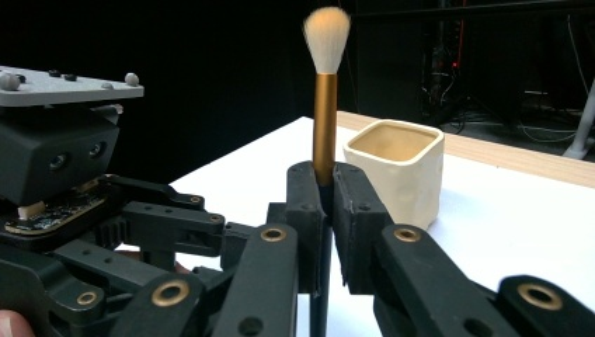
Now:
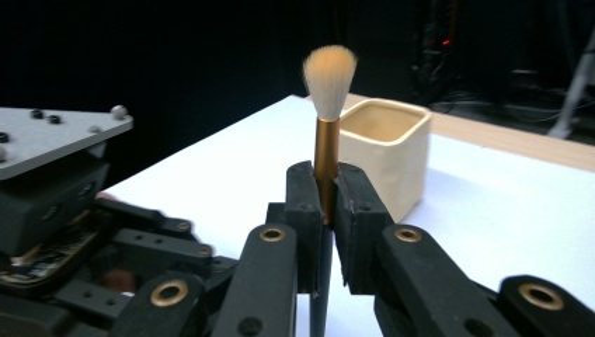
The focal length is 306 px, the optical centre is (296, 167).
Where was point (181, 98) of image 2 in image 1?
[195, 120]
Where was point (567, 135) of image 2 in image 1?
[583, 156]
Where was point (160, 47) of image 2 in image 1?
[176, 71]
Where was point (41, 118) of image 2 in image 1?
moved
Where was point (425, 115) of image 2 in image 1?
[438, 136]
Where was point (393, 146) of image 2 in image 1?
[407, 166]
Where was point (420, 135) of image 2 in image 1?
[434, 155]
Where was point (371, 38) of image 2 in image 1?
[380, 61]
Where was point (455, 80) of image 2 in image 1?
[465, 101]
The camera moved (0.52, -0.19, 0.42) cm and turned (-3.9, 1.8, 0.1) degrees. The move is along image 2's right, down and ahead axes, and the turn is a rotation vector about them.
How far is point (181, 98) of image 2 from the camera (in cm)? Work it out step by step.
Same point in image 1: (195, 120)
Lens distortion: small
Without the rotation = (195, 120) rotated by (3.9, -1.8, -0.1) degrees = (183, 98)
Shift in x = 183 - 181 = 2 px, too small to triangulate
Depth by eye ≈ 121.9 cm
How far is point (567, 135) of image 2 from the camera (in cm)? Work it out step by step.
Same point in image 1: (583, 156)
Lens distortion: small
Without the rotation = (583, 156) rotated by (3.9, -1.8, -0.1) degrees = (567, 135)
Shift in x = 567 - 567 = 0 px, too small to triangulate
Depth by eye ≈ 141.0 cm
